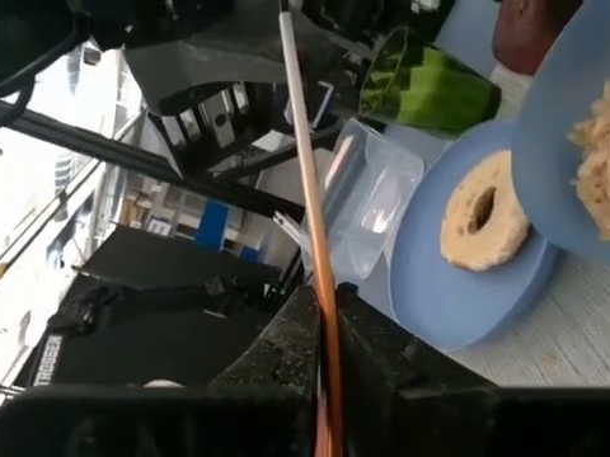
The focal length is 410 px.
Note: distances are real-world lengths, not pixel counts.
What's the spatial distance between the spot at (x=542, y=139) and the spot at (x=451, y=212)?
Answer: 9.1 centimetres
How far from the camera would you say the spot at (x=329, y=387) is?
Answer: 8.7 centimetres
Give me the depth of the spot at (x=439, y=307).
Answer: 31.6 centimetres
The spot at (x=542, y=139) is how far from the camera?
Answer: 22.7 centimetres
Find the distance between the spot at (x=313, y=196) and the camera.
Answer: 9.4 centimetres
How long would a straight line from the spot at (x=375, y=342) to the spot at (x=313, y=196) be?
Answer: 3.6 centimetres
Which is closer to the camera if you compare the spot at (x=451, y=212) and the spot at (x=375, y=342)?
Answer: The spot at (x=375, y=342)
